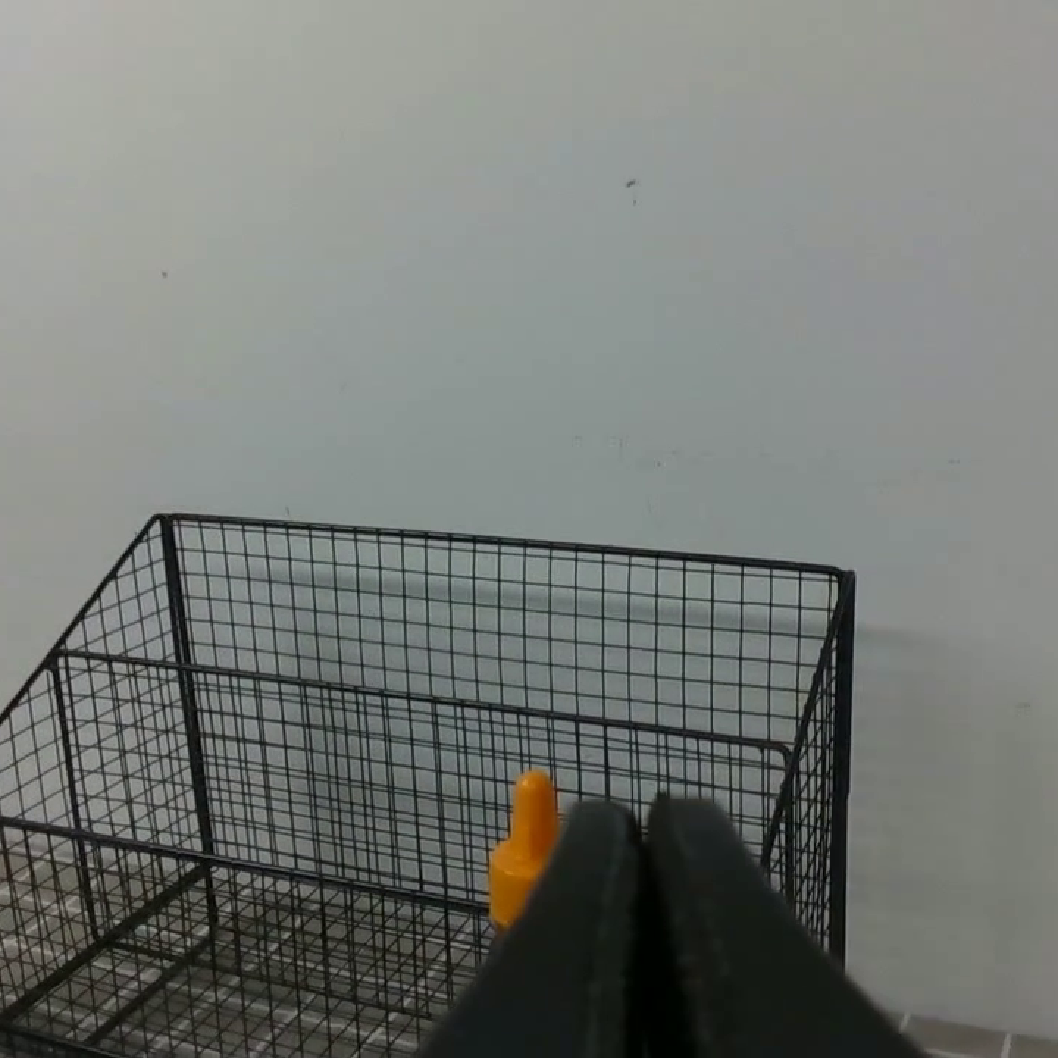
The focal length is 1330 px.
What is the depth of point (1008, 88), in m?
0.549
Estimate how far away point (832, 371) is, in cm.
60.8
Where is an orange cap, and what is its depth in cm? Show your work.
Pixel: (509, 861)
Opposite edges: (496, 924), (548, 774)
Apparent size = √((548 - 496)² + (924 - 774)²) = 159 px
True size ≈ 4.9 cm
Depth = focal length · true size / apparent size = 1330 · 4.9 / 159 = 41.0 cm
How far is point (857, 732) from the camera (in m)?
0.650
